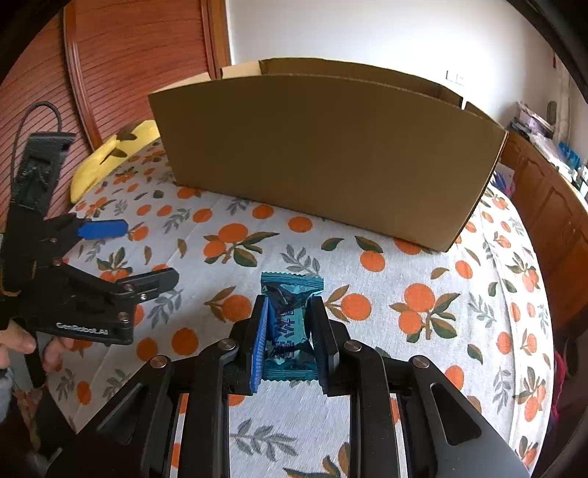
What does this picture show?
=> A black gripper holds a shiny teal packet above a table with a fruit-patterned cloth, with a big open cardboard box behind it.
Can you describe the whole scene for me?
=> A table covered in a white cloth printed with orange fruit and leaves holds a large open cardboard box and a yellow item at its far left. In front, a black gripper has a shiny teal packet between its jaws, while another black device with a hand near it reaches in from the left. Reddish-brown slatted wood, a pale wall and wooden cabinets surround the table.
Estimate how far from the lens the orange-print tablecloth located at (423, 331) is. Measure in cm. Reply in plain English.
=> From the lens, the orange-print tablecloth located at (423, 331) is about 12.7 centimeters away.
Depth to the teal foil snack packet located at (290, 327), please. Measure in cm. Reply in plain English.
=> From where the picture was taken, the teal foil snack packet located at (290, 327) is about 10.3 centimeters away.
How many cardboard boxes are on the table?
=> Just one.
